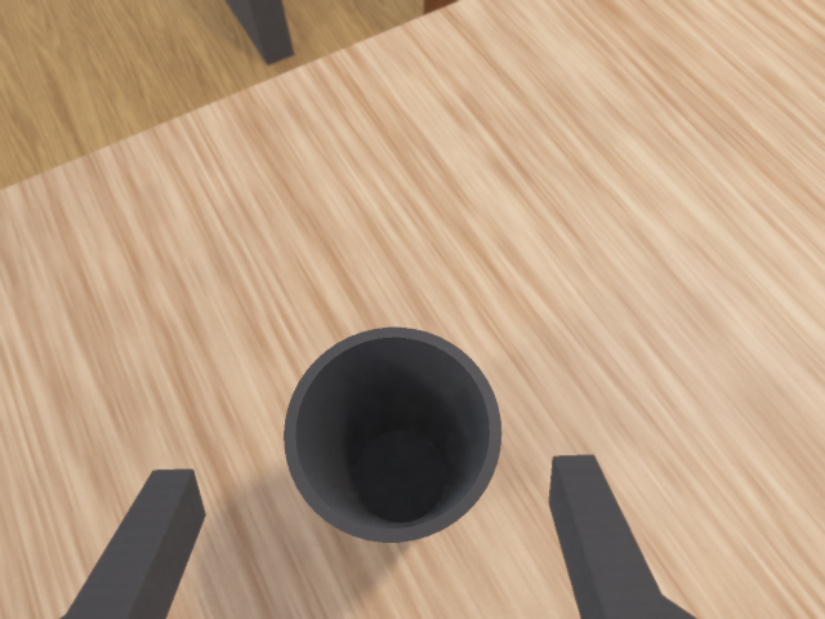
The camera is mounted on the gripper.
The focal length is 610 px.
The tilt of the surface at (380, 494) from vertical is 90 deg.
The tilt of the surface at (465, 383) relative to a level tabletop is 83 deg.
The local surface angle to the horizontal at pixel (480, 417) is 83 deg.
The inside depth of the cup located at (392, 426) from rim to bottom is 7.6cm.
